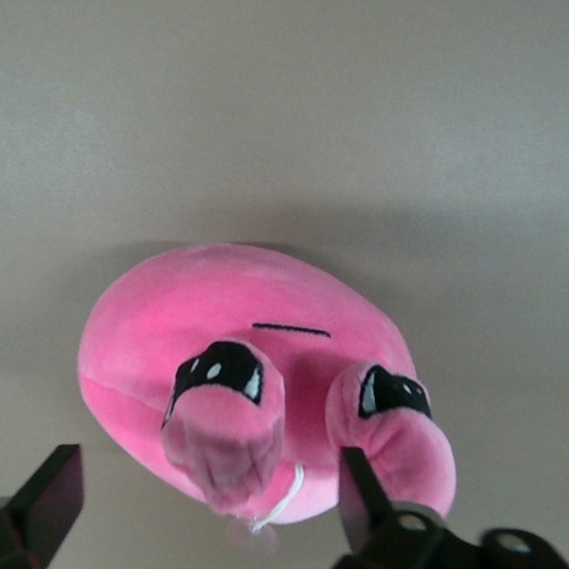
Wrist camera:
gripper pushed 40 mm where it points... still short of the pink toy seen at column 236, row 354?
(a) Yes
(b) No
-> b
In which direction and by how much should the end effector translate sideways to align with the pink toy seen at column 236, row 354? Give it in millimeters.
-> Right: 9 mm.
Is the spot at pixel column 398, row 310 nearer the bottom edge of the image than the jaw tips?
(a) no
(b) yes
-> a
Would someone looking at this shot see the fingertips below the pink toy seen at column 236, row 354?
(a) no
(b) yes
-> b
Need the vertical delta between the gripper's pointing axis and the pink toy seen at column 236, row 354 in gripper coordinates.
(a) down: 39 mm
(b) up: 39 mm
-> b
